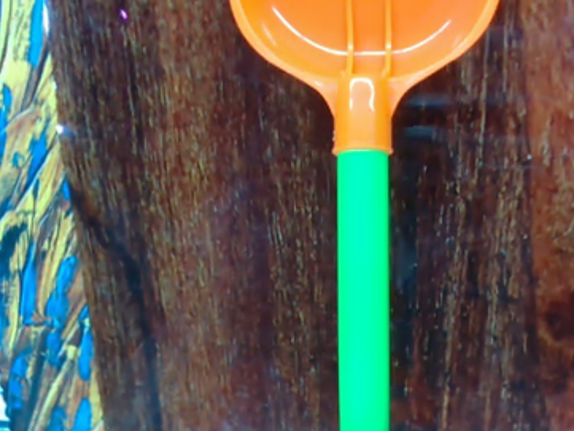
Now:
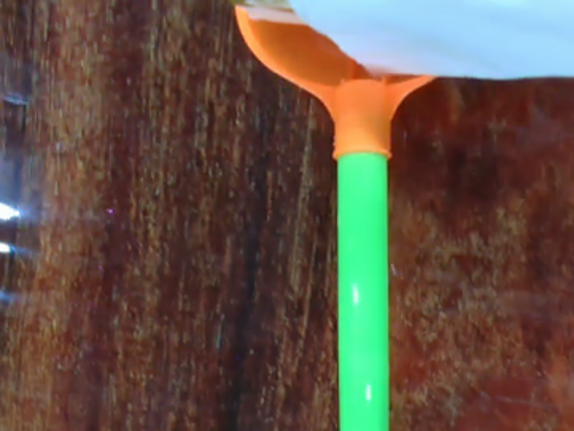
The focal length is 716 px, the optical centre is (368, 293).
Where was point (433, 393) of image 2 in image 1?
out of view
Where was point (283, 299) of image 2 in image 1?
[456, 102]
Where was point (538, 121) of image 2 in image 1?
out of view
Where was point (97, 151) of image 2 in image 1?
out of view
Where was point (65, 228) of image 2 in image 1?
[190, 48]
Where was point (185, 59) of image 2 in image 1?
out of view
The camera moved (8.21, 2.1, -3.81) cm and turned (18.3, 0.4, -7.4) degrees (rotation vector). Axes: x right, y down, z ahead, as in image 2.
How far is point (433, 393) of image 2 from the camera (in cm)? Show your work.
Same point in image 1: out of view, so can't triangulate
Depth by eye ≈ 35.6 cm
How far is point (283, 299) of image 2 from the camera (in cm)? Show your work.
Same point in image 1: (456, 102)
Lens distortion: small
Without the rotation = (456, 102) rotated by (-18.3, -0.4, 7.4) degrees = (457, 347)
Parallax in x = 457 - 283 = 174 px
Pixels from centre = 457 - 368 = 89 px
Depth = (focal length * move right - pixels from centre * move ahead) / parallax = (716 * 8.21 - 89 * (-3.81)) / 174 = (5878.36 - (-339.09)) / 174 = 6217.45 / 174 = 35.7 cm
